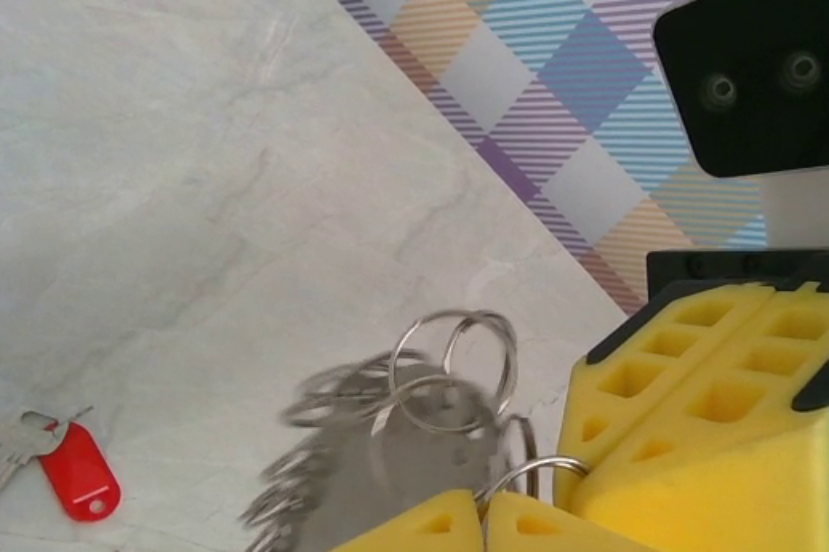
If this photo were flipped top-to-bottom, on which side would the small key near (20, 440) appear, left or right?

Left

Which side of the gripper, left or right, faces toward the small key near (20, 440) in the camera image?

Left

